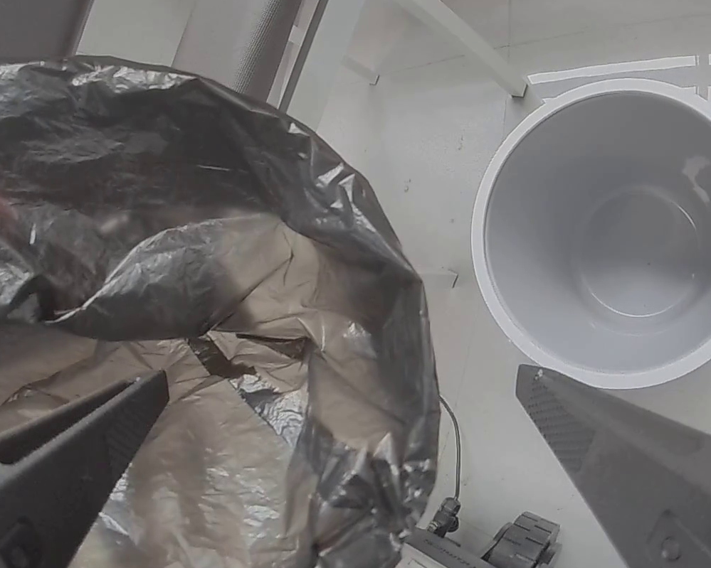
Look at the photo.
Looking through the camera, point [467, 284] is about 59 cm away.
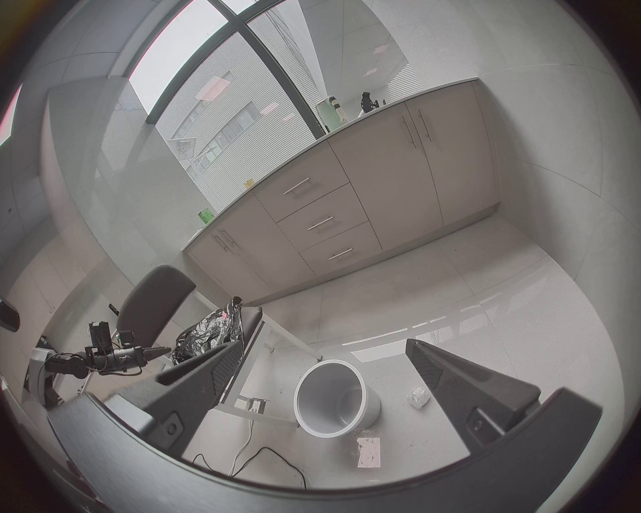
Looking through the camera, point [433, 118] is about 53 cm away.
